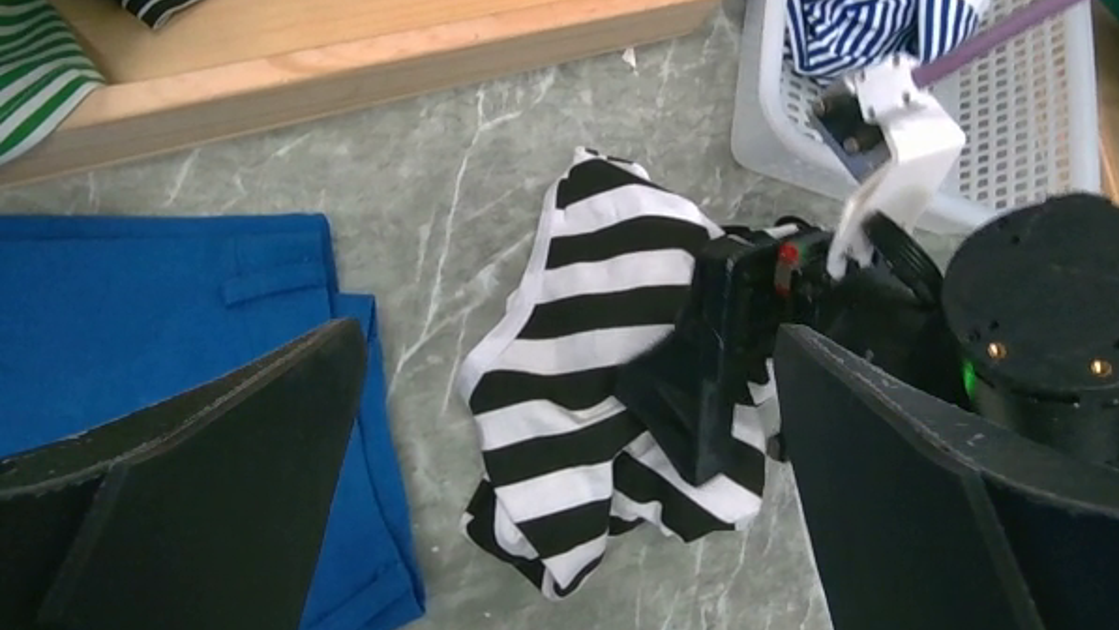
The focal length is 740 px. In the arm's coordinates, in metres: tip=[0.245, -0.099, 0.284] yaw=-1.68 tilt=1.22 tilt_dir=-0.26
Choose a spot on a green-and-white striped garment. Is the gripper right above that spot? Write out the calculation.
Green-and-white striped garment: at (47, 75)
Where the gripper would land: (391, 425)
Offset right in the image ≈ -0.171 m
Offset up in the image ≈ 0.140 m
Image right, in the arm's axes = (cos(yaw), sin(yaw)) = (cos(-1.68), sin(-1.68)) = (-0.109, -0.994)
Image up, in the arm's axes = (-sin(yaw), cos(yaw)) = (0.994, -0.109)
Move = offset right * image right + offset up * image up = -0.171 * (-0.109, -0.994) + 0.140 * (0.994, -0.109) = (0.158, 0.155) m
New position = tip + move = (0.245, -0.099) + (0.158, 0.155) = (0.403, 0.056) m
Length of the move = sqrt(0.158^2 + 0.155^2) = 0.221 m
Lined up (within 0.02 m)? 0.221 >= 0.02, so no
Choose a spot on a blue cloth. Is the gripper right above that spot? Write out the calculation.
Blue cloth: at (126, 312)
Where the gripper would land: (391, 425)
Offset right in the image ≈ -0.126 m
Offset up in the image ≈ 0.042 m
Image right, in the arm's axes = (cos(yaw), sin(yaw)) = (cos(-1.68), sin(-1.68)) = (-0.109, -0.994)
Image up, in the arm's axes = (-sin(yaw), cos(yaw)) = (0.994, -0.109)
Move = offset right * image right + offset up * image up = -0.126 * (-0.109, -0.994) + 0.042 * (0.994, -0.109) = (0.055, 0.121) m
New position = tip + move = (0.245, -0.099) + (0.055, 0.121) = (0.300, 0.022) m
Length of the move = sqrt(0.055^2 + 0.121^2) = 0.133 m
Lined up (within 0.02 m)? 0.133 >= 0.02, so no
